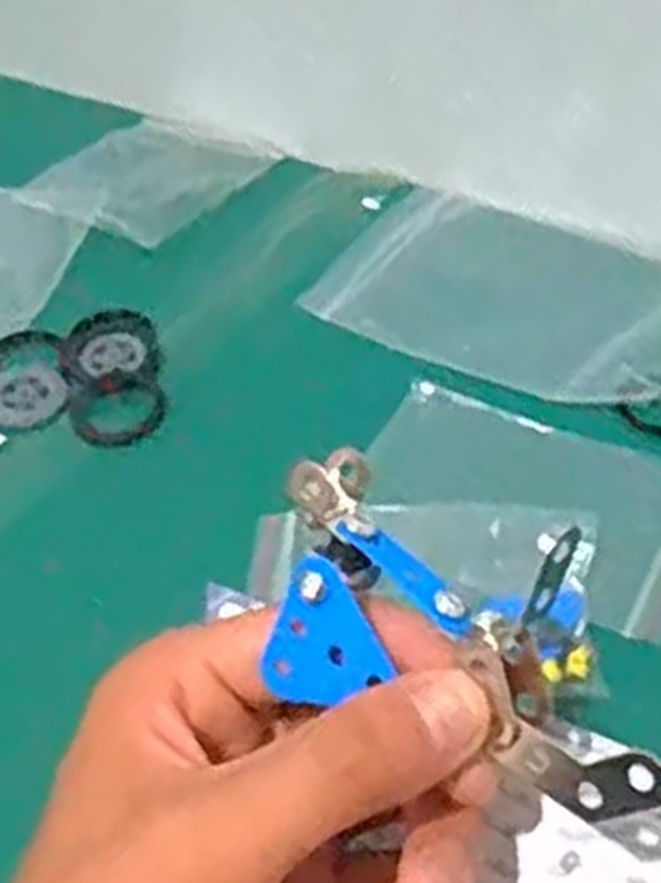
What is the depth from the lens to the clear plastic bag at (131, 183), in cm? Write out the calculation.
Opposite edges: (15, 195), (278, 157)
Physical size across the view ≈ 13.6 cm
Size in pixels = √((278 − 15)² + (195 − 157)²) = 266 px
Focal length ≈ 1300 px
Depth = focal length × physical size ÷ size in pixels = 1300 × 13.6 ÷ 266 = 66.5 cm
